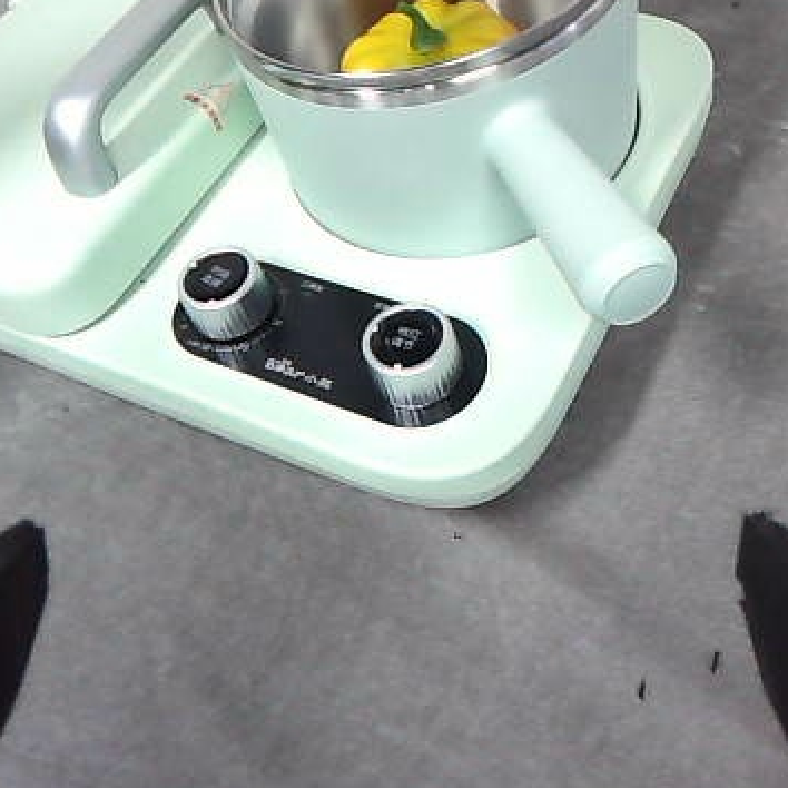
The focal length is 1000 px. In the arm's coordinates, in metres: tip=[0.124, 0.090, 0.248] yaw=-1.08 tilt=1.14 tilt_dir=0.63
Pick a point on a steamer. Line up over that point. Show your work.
Steamer: pixel (439, 148)
Spot straight below the gripper: below the picture
Gap right in the picture: about -0.014 m
Gap up in the picture: about 0.217 m
Picture right, in the arm's axes = (cos(yaw), sin(yaw)) = (cos(-1.08), sin(-1.08)) = (0.471, -0.882)
Picture up, in the arm's axes = (-sin(yaw), cos(yaw)) = (0.882, 0.471)
Move = gap right * picture right + gap up * picture up = -0.014 * (0.471, -0.882) + 0.217 * (0.882, 0.471) = (0.185, 0.115) m
New position = tip + move = (0.124, 0.090) + (0.185, 0.115) = (0.309, 0.205) m
Length of the move = sqrt(0.185^2 + 0.115^2) = 0.218 m
Lined up before moving (within 0.02 m)? 0.218 >= 0.02, so no
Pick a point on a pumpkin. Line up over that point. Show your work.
Pumpkin: pixel (428, 34)
Spot straight below the gripper: below the picture
Gap right in the picture: about -0.016 m
Gap up in the picture: about 0.284 m
Picture right, in the arm's axes = (cos(yaw), sin(yaw)) = (cos(-1.08), sin(-1.08)) = (0.471, -0.882)
Picture up, in the arm's axes = (-sin(yaw), cos(yaw)) = (0.882, 0.471)
Move = gap right * picture right + gap up * picture up = -0.016 * (0.471, -0.882) + 0.284 * (0.882, 0.471) = (0.243, 0.148) m
New position = tip + move = (0.124, 0.090) + (0.243, 0.148) = (0.367, 0.238) m
Length of the move = sqrt(0.243^2 + 0.148^2) = 0.285 m
Lined up before moving (within 0.02 m)? 0.285 >= 0.02, so no
